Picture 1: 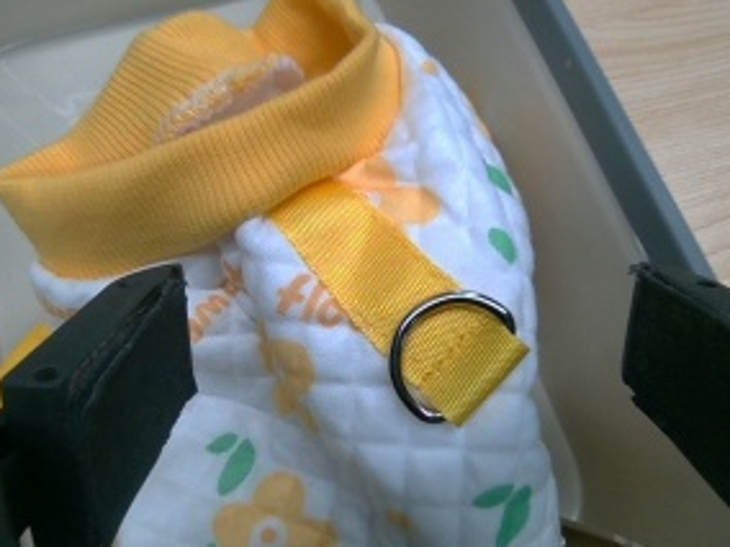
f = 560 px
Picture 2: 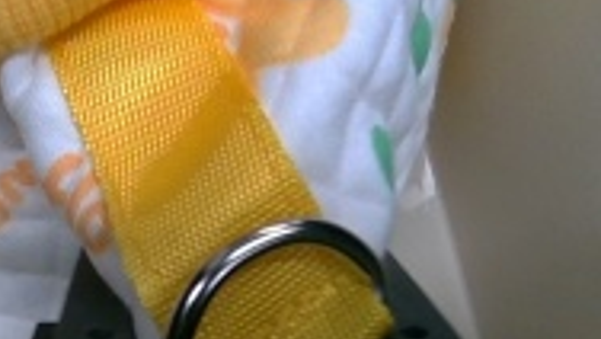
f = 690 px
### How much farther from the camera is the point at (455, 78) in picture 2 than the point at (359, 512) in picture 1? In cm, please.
3.6 centimetres

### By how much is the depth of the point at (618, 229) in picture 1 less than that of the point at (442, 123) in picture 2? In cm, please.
3.3 centimetres

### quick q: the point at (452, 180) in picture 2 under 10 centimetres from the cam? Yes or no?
no

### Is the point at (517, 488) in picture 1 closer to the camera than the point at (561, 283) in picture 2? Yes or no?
yes

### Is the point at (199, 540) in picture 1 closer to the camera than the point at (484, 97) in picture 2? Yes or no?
yes

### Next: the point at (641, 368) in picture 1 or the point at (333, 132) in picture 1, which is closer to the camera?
the point at (641, 368) in picture 1

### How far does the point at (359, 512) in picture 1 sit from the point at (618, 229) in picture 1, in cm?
9.0 centimetres

